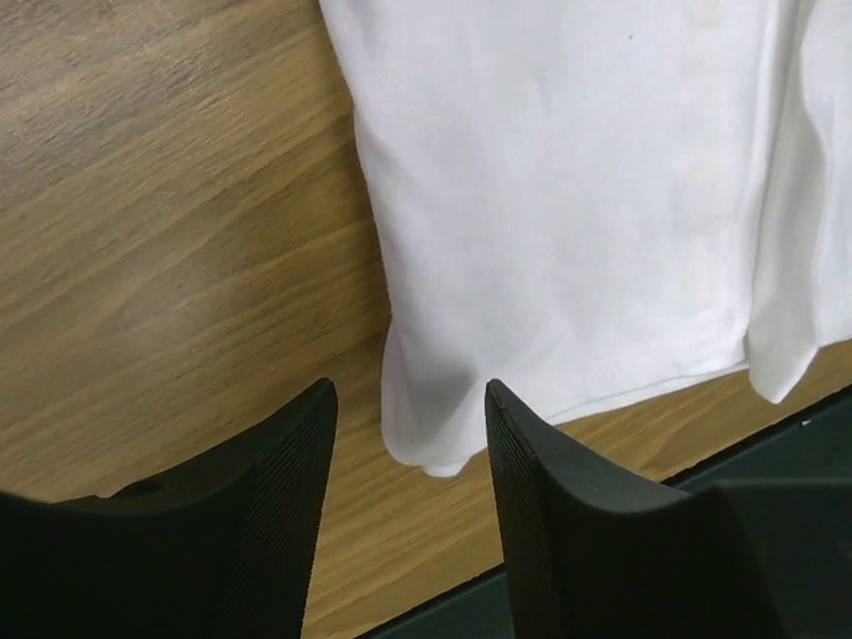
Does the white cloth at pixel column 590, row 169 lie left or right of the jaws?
Right.
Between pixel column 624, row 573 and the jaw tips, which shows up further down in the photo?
Pixel column 624, row 573.
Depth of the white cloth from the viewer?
Around 14.9 centimeters.
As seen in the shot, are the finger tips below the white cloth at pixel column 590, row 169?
Yes.
